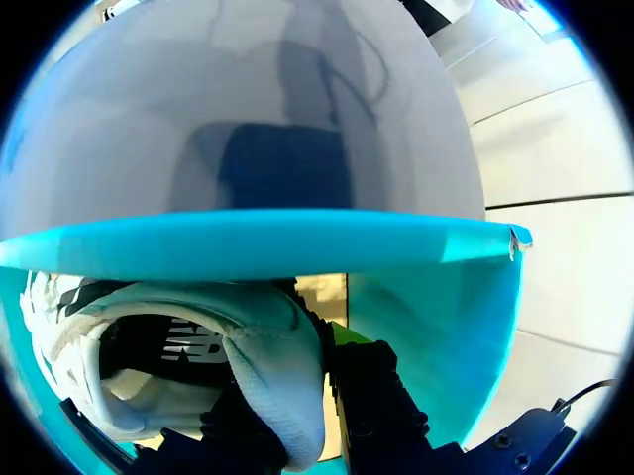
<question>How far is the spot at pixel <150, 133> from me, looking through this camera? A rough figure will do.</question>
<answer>130 millimetres.</answer>
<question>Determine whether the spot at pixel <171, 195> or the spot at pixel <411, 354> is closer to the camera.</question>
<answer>The spot at pixel <411, 354>.</answer>
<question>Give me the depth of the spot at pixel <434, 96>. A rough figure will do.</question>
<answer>214 millimetres.</answer>
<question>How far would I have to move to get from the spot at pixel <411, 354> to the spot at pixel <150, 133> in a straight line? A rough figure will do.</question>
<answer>264 millimetres.</answer>
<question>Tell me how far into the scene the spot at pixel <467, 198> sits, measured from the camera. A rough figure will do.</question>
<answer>219 millimetres.</answer>
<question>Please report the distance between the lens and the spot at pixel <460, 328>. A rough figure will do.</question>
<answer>61 millimetres.</answer>
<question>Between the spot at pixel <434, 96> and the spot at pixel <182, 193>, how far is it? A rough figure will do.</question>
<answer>339 millimetres.</answer>
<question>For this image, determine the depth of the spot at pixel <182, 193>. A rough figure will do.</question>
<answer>142 millimetres.</answer>
